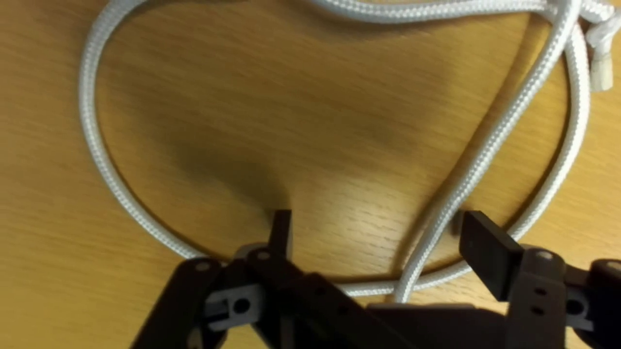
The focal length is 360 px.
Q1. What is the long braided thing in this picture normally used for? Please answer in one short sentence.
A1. It is a rope or cord, normally used for tying or fastening things.

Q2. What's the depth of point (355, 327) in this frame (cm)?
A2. 7.8 centimetres

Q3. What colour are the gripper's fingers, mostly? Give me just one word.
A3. Black

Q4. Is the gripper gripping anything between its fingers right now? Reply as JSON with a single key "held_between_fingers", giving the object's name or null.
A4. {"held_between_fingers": null}

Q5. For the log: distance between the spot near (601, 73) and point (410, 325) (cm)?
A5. 12.9 centimetres

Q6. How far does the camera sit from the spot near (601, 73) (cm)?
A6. 14.0 centimetres

